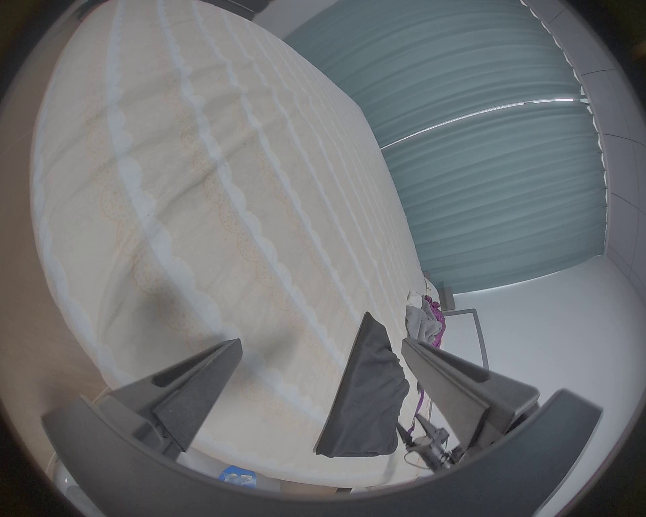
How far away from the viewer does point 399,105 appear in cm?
109.6

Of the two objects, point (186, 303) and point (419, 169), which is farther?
point (419, 169)

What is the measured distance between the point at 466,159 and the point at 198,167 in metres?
1.772

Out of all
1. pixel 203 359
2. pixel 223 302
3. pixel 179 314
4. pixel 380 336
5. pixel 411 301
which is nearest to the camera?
pixel 203 359

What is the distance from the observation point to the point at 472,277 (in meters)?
1.509

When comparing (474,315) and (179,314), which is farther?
(474,315)

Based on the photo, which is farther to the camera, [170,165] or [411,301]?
[411,301]

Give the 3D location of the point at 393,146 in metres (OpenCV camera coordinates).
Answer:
(0.625, -0.975, 1.303)

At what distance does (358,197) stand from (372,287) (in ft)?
0.702

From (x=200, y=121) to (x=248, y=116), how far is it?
0.070 meters

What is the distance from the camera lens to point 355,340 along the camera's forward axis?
0.841ft

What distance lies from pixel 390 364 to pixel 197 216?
0.367 metres

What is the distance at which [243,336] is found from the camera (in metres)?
0.124

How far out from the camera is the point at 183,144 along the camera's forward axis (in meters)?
0.104

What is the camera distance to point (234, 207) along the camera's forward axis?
140 mm

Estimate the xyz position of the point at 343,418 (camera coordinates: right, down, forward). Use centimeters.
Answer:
(2.7, 20.3, 17.4)

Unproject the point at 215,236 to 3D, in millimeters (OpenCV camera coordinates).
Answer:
(-82, -17, 122)

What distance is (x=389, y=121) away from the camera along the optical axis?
1.200 m

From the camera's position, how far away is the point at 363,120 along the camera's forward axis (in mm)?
950

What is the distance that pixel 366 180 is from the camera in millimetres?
504

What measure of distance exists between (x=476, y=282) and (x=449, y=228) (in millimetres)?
725

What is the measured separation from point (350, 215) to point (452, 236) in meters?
1.624

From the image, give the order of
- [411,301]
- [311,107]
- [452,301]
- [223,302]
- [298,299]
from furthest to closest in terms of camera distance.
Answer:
[452,301]
[411,301]
[311,107]
[298,299]
[223,302]
